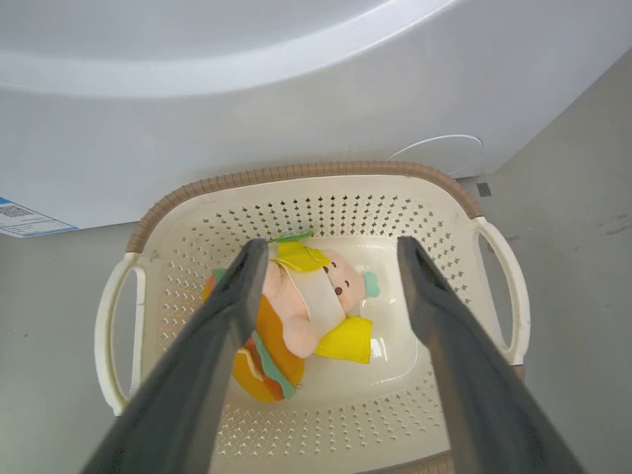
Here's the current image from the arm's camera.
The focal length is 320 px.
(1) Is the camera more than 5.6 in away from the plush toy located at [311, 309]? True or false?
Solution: True.
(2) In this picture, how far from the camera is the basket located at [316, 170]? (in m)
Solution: Its depth is about 0.285 m.
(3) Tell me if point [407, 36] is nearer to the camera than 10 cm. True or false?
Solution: False.
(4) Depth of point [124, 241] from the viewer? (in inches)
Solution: 16.9 in.
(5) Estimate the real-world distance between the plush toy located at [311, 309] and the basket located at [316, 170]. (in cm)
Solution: Roughly 13.6 cm in a straight line.
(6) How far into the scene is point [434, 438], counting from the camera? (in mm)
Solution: It's about 238 mm away.
